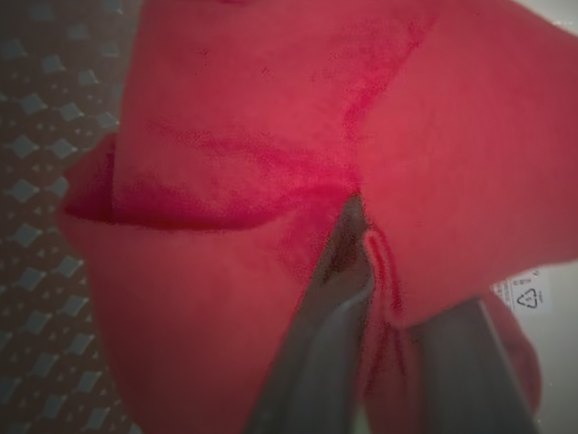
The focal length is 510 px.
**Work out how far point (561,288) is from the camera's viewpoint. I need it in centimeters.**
19.9

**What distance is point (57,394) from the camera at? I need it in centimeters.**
15.9

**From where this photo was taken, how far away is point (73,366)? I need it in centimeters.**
16.4

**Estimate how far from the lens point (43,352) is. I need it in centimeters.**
15.6

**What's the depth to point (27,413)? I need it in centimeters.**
14.9

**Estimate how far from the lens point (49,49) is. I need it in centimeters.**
14.7

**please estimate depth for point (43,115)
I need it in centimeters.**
15.3

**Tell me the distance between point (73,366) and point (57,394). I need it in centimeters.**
0.8

